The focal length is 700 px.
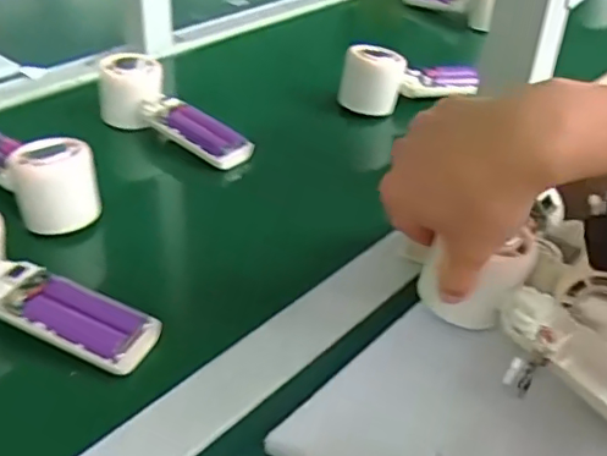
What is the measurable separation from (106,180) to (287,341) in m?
0.33

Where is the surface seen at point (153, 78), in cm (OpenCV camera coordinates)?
(-13.7, -13.6, 62.7)

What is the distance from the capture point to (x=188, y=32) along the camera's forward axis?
0.85 meters

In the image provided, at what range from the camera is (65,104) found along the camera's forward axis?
2.211 feet

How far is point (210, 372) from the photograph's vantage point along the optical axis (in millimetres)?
394

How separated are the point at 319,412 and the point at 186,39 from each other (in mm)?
588

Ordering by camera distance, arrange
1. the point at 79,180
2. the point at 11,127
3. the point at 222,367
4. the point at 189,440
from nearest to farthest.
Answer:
the point at 189,440
the point at 222,367
the point at 79,180
the point at 11,127

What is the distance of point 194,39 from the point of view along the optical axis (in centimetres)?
83.8

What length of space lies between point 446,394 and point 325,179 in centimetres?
36.4

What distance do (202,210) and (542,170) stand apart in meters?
0.45

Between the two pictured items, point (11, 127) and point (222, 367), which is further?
point (11, 127)

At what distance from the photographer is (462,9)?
0.94m

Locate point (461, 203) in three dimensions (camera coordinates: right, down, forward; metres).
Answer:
(0.074, -0.012, 0.331)

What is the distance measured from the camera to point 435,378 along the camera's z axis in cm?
39.4

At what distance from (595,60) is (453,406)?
971 millimetres

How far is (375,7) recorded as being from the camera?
1032 millimetres

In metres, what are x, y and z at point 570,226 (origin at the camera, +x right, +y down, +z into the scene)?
(0.172, -0.001, 0.459)

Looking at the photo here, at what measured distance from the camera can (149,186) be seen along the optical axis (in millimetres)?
667

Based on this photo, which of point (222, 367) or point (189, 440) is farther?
point (222, 367)

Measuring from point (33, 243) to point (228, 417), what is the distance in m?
0.22

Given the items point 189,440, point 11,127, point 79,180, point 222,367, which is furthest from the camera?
point 11,127

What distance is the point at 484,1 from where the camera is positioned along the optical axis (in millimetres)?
892

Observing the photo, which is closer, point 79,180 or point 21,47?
point 79,180
